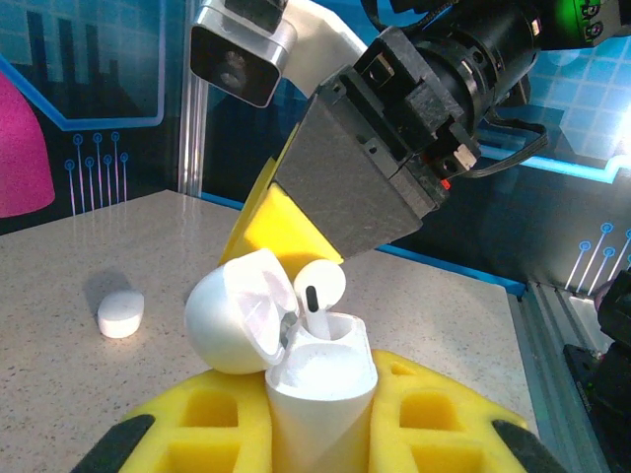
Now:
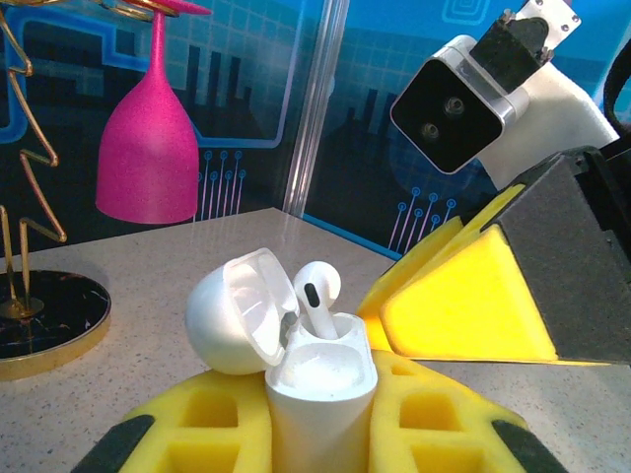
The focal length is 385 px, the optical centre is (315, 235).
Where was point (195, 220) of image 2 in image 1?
[76, 213]
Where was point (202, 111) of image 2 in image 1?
[59, 89]
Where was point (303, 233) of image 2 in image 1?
[203, 212]
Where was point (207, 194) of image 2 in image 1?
[85, 183]
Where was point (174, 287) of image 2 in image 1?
[53, 288]
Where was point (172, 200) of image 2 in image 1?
[14, 189]
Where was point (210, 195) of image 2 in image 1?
[89, 184]
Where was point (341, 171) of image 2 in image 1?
[234, 144]
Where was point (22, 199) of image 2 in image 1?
out of view
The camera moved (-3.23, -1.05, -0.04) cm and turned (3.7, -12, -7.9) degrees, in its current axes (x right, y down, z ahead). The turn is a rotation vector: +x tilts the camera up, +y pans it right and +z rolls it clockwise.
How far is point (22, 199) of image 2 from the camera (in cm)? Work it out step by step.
Same point in image 1: out of view, so can't triangulate
Depth ≈ 47.0 cm
